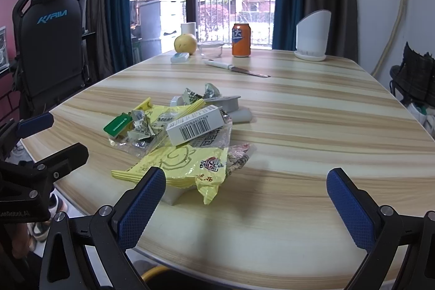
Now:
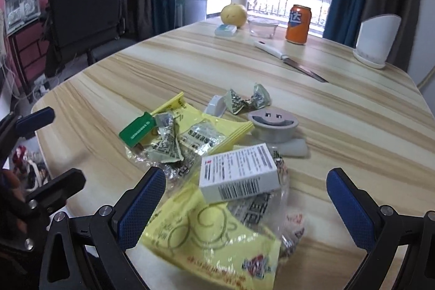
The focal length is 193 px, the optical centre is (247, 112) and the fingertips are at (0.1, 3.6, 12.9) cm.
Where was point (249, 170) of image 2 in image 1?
[199, 114]
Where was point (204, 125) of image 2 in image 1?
[169, 112]
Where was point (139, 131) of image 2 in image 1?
[119, 125]
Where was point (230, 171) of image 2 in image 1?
[187, 119]
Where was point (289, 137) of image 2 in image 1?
[236, 108]
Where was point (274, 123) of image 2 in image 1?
[220, 99]
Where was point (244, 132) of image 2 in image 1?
[198, 106]
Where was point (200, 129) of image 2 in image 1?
[166, 115]
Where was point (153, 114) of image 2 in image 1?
[128, 113]
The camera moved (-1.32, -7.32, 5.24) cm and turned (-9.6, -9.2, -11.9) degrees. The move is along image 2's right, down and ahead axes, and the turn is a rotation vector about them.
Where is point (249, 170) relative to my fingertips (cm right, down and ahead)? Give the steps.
Same point in image 1: (199, 114)
Lens distortion: small
With the camera's turn undone = (199, 114) rotated by (9.6, 9.2, 11.9) degrees = (234, 75)
Disparity in y = 75 - 170 = -95 px
Pixels from centre = 75 - 112 = -37 px
Depth = (focal length * move down - pixels from centre * move ahead) / disparity = (193 * (-7.32) - (-37) * 5.24) / (-95) = (-1412.76 - (-193.88)) / (-95) = -1218.88 / (-95) = 12.8 cm
Right of the camera = (x - centre x) * depth / focal length = (249 - 247) * 12.8 / 193 = 0.1 cm
Down from the camera = (y - centre y) * depth / focal length = (170 - 112) * 12.8 / 193 = 3.8 cm
From the fingertips = (right, down, depth) - fingertips = (0.1, 3.8, 12.8) - (0.1, 3.6, 12.9) = (0.0, 0.2, -0.1) cm
Would the fingertips close on that exact spot? yes
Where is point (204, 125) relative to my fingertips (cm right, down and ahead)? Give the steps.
Same point in image 1: (169, 112)
Lens distortion: small
With the camera's turn undone = (169, 112) rotated by (9.6, 9.2, 11.9) degrees = (207, 68)
Disparity in y = 68 - 125 = -57 px
Pixels from centre = 68 - 112 = -44 px
Depth = (focal length * move down - pixels from centre * move ahead) / disparity = (193 * (-7.32) - (-44) * 5.24) / (-57) = (-1412.76 - (-230.56)) / (-57) = -1182.2 / (-57) = 20.7 cm
Right of the camera = (x - centre x) * depth / focal length = (204 - 247) * 20.7 / 193 = -4.6 cm
Down from the camera = (y - centre y) * depth / focal length = (125 - 112) * 20.7 / 193 = 1.4 cm
From the fingertips = (right, down, depth) - fingertips = (-4.6, 1.4, 20.7) - (0.1, 3.6, 12.9) = (-4.7, -2.2, 7.8) cm
Would the fingertips close on that exact spot? no
